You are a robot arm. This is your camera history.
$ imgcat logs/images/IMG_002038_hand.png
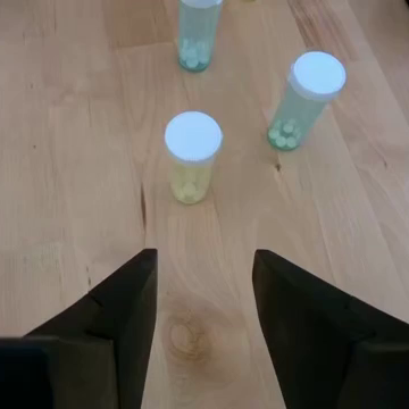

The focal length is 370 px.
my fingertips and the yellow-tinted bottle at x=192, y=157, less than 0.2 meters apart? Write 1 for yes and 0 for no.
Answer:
1
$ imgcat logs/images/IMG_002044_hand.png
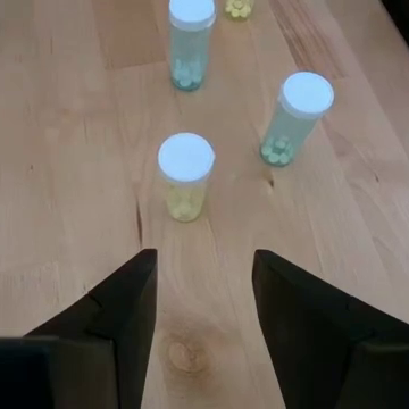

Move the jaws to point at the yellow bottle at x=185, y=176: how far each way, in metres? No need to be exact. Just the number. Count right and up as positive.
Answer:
(0.00, 0.01)
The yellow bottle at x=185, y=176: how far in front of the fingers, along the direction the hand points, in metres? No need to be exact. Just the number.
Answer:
0.07
